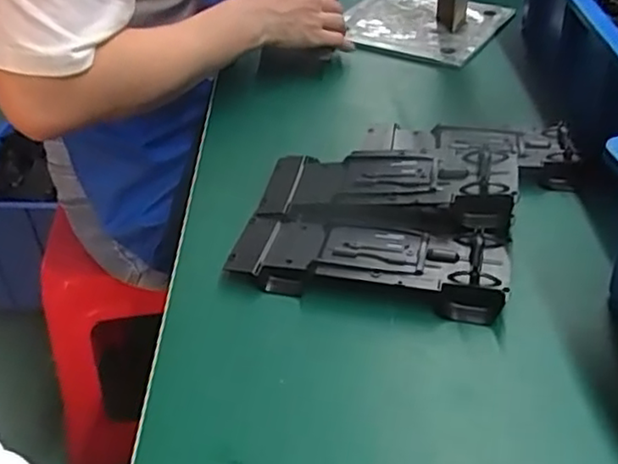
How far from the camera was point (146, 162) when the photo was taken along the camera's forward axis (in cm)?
77.1

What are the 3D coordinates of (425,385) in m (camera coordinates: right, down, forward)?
(0.071, 0.093, 0.404)

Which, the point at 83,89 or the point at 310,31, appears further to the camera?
the point at 310,31

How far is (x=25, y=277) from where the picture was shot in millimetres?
1501

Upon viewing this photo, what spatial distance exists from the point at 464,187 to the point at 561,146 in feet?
0.457

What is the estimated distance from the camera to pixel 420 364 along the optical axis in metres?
0.418

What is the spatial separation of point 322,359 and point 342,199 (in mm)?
135

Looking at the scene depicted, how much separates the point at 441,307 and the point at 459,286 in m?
0.019

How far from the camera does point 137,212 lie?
0.794 m

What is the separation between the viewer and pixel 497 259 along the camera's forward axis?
45.7 cm

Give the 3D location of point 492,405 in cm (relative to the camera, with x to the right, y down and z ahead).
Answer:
(10.9, 10.2, 39.6)

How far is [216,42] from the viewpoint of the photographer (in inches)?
25.34

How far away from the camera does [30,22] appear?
1.814 ft

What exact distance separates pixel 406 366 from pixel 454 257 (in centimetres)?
8.9

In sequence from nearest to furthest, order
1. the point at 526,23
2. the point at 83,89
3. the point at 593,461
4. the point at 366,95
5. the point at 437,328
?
1. the point at 593,461
2. the point at 437,328
3. the point at 83,89
4. the point at 366,95
5. the point at 526,23

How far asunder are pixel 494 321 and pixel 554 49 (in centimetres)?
49.2

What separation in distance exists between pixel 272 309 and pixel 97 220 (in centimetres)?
43.0

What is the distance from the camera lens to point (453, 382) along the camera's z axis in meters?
0.407

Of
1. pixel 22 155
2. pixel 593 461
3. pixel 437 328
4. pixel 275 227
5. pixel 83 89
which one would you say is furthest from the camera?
pixel 22 155

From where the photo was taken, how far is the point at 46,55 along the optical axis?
0.550m

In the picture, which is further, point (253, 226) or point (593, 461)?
point (253, 226)

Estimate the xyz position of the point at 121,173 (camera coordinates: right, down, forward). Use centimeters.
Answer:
(-21.3, -6.7, 77.4)

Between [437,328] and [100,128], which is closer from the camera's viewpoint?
[437,328]
